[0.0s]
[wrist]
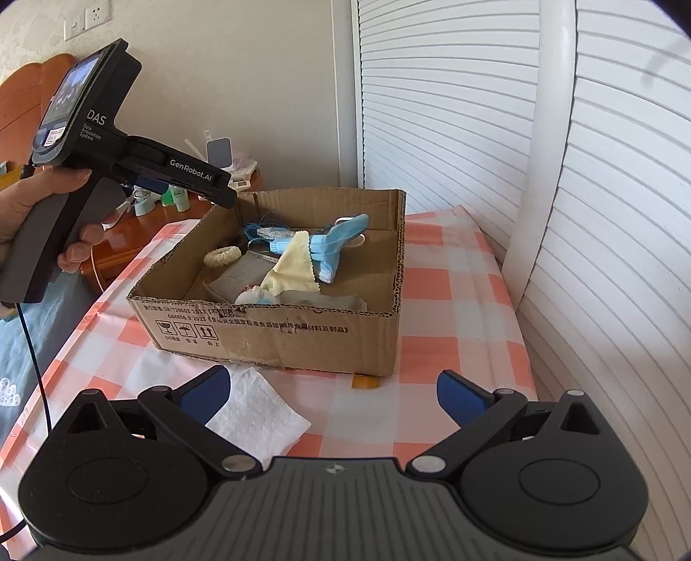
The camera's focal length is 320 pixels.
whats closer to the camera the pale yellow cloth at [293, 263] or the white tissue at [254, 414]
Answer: That's the white tissue.
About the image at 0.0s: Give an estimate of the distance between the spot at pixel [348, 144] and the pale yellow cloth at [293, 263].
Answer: 77.9 centimetres
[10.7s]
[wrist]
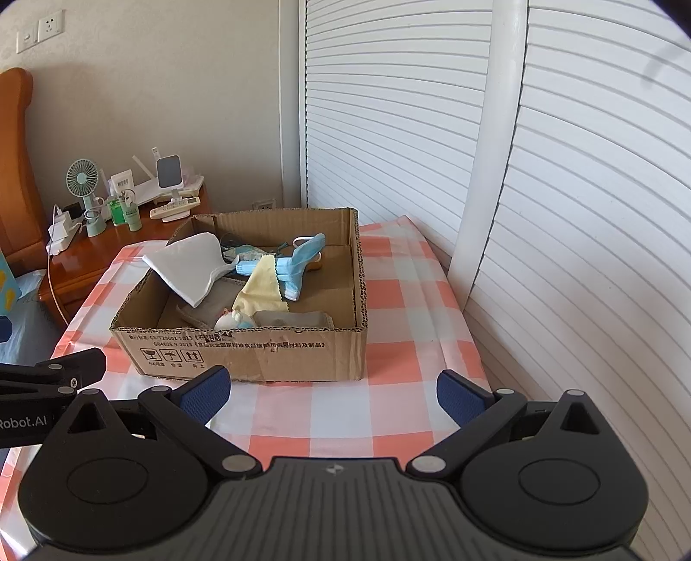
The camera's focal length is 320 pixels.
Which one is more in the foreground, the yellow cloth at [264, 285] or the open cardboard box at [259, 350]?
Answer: The open cardboard box is nearer the lens.
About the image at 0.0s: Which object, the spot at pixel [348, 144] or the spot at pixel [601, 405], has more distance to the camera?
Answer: It's the spot at pixel [348, 144].
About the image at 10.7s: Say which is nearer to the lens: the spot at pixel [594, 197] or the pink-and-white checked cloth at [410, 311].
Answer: That would be the spot at pixel [594, 197].
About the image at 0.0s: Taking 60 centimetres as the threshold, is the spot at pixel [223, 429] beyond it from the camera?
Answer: No.
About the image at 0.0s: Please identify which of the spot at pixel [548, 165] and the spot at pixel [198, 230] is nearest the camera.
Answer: The spot at pixel [548, 165] is closer to the camera.
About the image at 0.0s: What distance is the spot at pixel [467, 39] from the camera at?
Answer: It's roughly 33.9 centimetres from the lens.
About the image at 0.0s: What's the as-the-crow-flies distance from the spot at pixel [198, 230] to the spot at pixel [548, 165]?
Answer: My estimate is 41.0 centimetres.
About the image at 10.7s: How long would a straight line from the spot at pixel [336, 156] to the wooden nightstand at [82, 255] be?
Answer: My estimate is 68.7 centimetres.
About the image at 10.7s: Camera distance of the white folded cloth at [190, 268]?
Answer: Around 35.8 centimetres.
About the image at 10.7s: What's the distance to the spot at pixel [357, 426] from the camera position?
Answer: The depth is 27.3 centimetres.
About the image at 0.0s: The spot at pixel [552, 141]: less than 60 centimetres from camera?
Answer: Yes.
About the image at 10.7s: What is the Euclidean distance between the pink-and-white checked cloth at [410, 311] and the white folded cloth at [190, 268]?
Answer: Looks like 27.1 centimetres.
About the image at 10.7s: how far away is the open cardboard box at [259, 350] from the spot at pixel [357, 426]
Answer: 11.0 centimetres or so.
